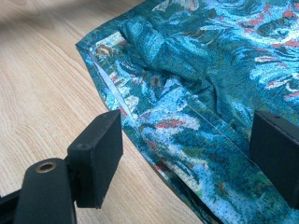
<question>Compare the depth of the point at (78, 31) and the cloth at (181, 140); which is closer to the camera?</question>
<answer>The cloth at (181, 140).</answer>
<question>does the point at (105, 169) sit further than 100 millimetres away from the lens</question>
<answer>No.</answer>
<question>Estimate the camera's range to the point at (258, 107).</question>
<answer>Approx. 12.0 centimetres.</answer>
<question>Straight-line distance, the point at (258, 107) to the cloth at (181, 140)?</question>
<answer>Approx. 5.6 centimetres.</answer>
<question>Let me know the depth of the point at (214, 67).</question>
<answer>Approx. 14.7 centimetres.</answer>
